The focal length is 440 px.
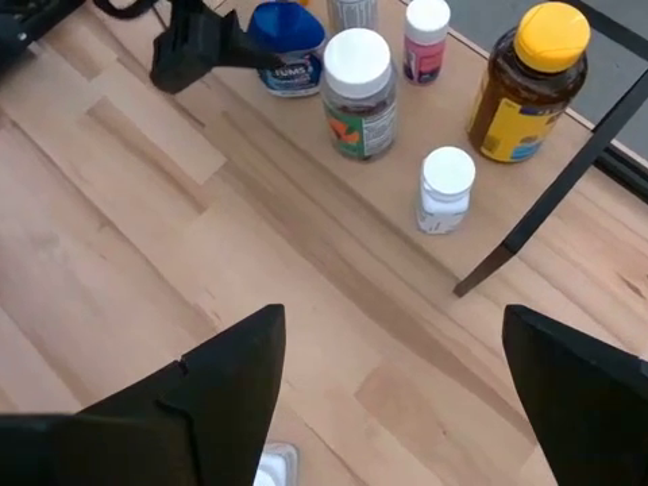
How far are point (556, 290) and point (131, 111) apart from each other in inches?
20.04

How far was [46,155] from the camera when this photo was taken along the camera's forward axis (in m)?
0.530

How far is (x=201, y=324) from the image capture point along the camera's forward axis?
0.449m

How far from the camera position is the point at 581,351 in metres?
0.075

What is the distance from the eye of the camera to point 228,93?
0.523 m

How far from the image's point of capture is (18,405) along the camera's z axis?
0.450 metres

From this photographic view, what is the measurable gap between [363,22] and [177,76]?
228 millimetres

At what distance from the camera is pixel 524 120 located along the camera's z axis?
33.0 cm

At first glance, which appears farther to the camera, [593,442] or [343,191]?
[343,191]

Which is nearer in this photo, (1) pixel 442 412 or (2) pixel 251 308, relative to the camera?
(1) pixel 442 412

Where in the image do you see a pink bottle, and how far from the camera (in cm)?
[427,38], 37.7 cm

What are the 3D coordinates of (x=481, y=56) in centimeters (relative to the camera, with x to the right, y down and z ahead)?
(17.1, -20.4, 46.6)

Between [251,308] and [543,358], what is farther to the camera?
[251,308]

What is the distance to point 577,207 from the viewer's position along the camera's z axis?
431 mm

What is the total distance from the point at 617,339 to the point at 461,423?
6.66 inches

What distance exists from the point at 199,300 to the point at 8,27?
0.414m

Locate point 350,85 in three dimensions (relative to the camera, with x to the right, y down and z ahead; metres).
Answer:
(0.020, -0.115, 0.322)

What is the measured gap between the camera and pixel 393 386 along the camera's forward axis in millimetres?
408
